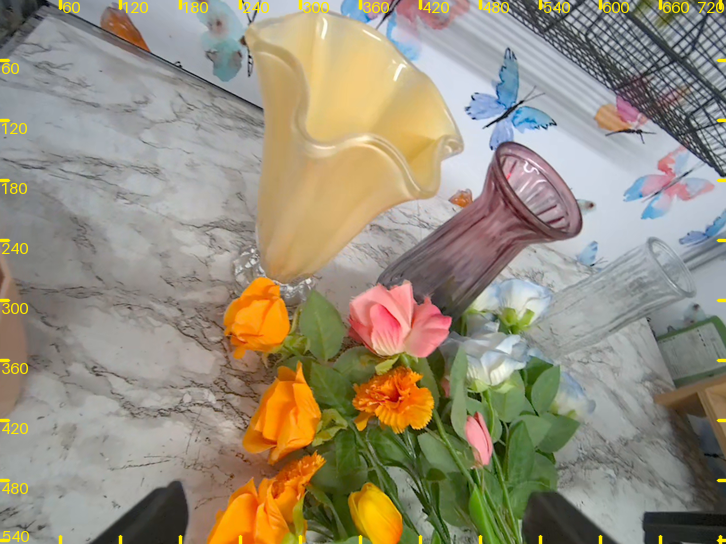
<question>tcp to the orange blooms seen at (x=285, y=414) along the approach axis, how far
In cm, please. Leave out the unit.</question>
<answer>16.2</answer>
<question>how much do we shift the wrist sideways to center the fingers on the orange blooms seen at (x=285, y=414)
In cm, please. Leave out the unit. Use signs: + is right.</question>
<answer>-5.5</answer>
